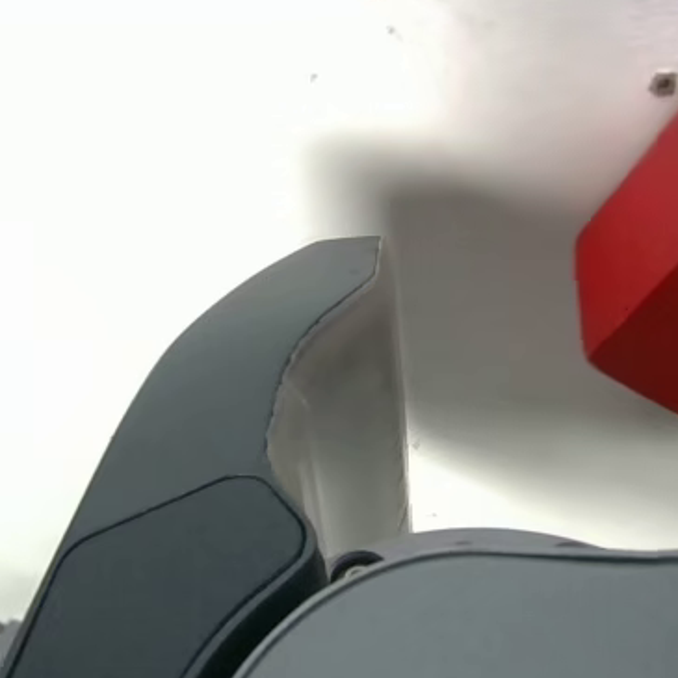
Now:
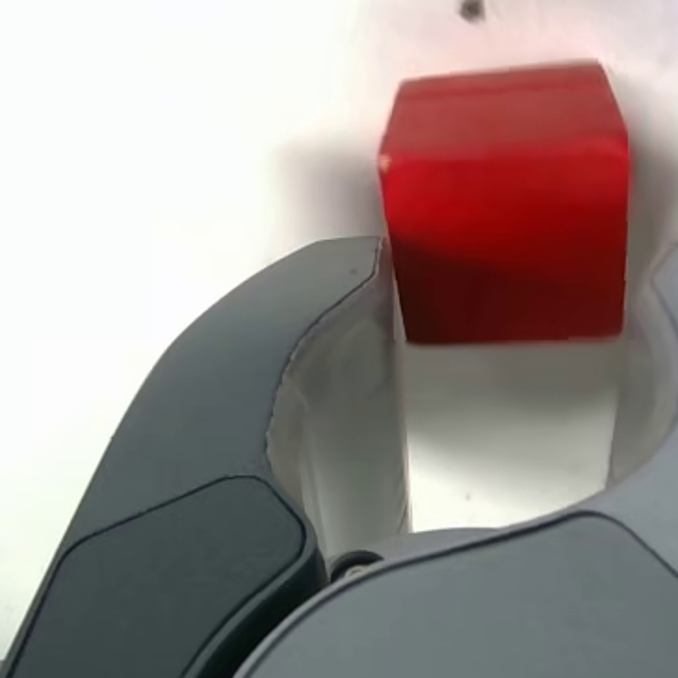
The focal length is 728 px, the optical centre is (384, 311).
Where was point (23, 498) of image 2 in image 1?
hidden
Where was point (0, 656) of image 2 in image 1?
hidden
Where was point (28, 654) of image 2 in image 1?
on the gripper
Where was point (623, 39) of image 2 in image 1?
out of view
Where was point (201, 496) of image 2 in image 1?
on the gripper
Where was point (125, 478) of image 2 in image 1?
on the gripper
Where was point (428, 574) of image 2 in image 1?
on the gripper
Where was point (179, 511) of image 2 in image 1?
on the gripper
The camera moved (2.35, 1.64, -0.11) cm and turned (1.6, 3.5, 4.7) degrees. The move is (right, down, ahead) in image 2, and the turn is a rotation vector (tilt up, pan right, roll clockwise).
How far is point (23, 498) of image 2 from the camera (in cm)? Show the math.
Match in image 1: hidden, so can't triangulate
Depth by eye: about 25.2 cm
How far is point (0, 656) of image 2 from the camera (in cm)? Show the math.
Match in image 1: hidden, so can't triangulate
Depth by eye: about 32.2 cm
